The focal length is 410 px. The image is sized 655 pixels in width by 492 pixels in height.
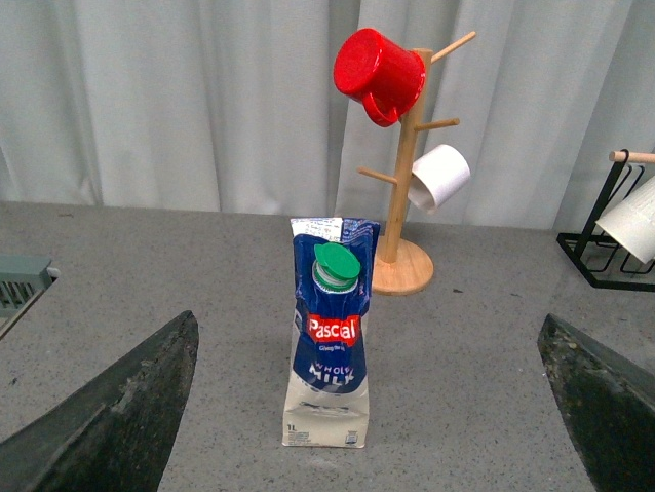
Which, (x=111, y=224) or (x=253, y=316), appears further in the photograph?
(x=111, y=224)

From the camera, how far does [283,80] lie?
591 millimetres

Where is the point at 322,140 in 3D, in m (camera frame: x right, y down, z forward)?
(-0.007, -0.163, 0.638)

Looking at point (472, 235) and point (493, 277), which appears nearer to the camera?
point (493, 277)

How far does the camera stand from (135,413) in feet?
0.236

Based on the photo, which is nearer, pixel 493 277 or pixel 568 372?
pixel 568 372

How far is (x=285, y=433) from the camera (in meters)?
0.352

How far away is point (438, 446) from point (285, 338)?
0.643ft

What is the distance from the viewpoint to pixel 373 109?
401 mm

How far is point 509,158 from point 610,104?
0.162 metres

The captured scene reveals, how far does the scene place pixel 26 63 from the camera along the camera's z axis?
0.587 m

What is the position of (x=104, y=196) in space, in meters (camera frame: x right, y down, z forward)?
(-0.384, -0.085, 0.704)

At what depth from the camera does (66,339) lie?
0.451m

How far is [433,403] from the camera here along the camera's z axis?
0.408m

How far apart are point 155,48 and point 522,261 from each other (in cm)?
62.2

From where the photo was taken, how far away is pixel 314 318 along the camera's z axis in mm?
266

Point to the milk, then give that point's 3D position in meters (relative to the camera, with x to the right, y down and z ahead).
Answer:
(330, 339), at (0.002, 0.061, 0.267)

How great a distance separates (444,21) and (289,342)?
1.543 ft
